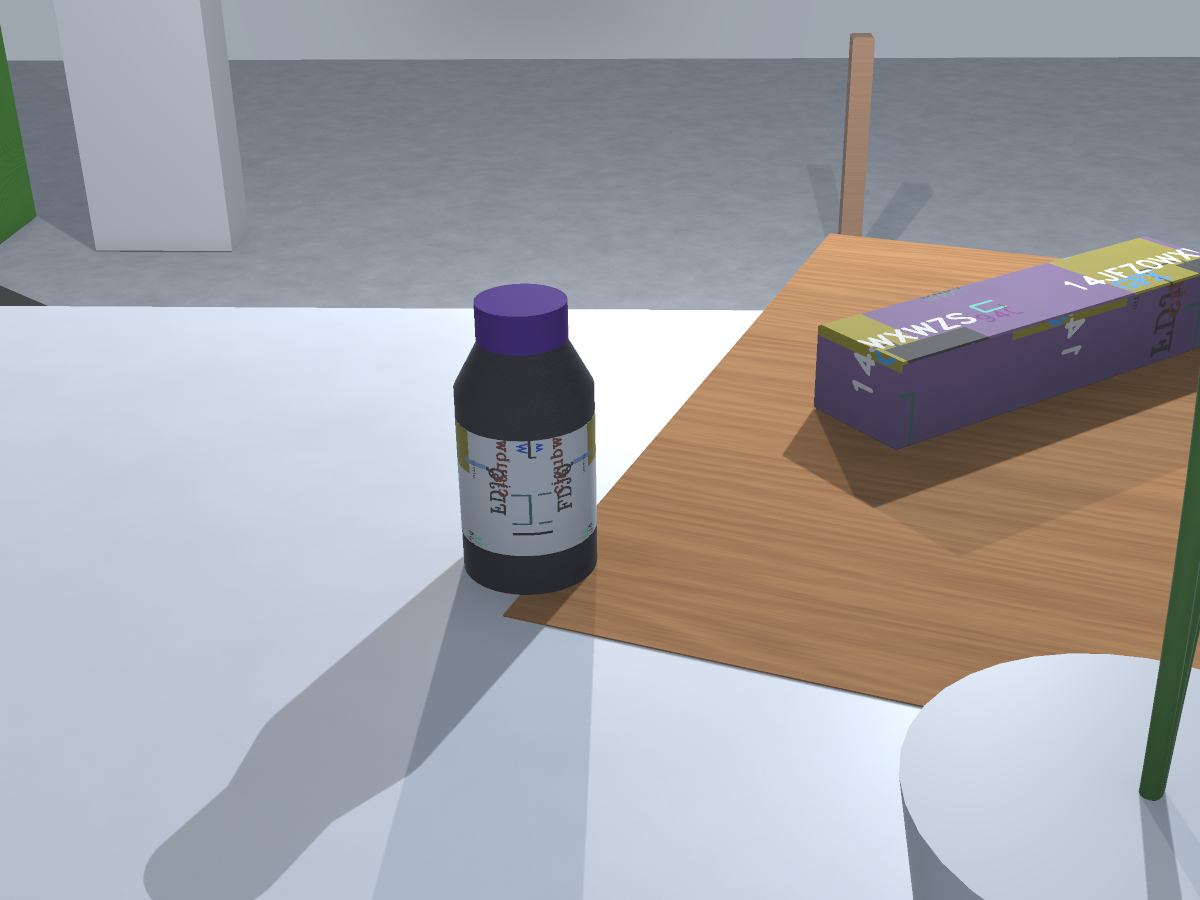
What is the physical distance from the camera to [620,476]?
0.567 m

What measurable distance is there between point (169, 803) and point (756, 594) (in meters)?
0.197

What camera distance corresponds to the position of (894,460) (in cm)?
57.5

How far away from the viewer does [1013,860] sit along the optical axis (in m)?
0.255

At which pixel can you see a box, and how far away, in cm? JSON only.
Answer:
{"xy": [1007, 341], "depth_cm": 59.5}

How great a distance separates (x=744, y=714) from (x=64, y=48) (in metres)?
2.908

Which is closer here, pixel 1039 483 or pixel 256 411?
pixel 1039 483

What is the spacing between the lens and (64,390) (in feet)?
2.129

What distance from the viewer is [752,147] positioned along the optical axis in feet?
12.655

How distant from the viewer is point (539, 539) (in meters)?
0.481

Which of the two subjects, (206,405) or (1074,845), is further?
(206,405)

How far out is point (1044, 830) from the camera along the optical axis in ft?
0.860

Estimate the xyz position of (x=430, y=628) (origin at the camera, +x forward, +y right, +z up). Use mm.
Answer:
(473, -55, -57)

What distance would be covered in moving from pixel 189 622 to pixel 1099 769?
0.997 ft

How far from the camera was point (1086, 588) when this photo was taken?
489 mm

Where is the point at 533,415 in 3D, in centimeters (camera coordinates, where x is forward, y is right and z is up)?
(46.1, -2.1, 1.1)

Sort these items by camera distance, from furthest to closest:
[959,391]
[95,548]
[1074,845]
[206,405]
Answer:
1. [206,405]
2. [959,391]
3. [95,548]
4. [1074,845]

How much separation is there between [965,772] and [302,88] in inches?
179.44
